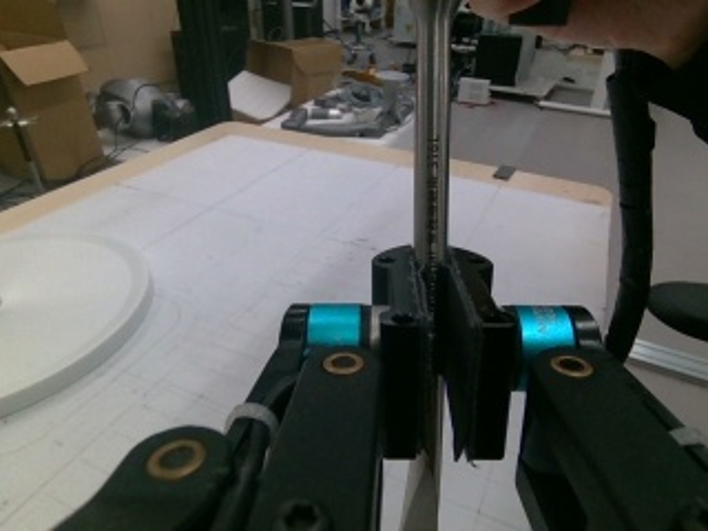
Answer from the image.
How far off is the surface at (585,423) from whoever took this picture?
Roughly 59 mm
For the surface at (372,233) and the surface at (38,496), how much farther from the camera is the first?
Roughly 214 mm
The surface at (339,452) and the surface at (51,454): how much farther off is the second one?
Roughly 202 mm
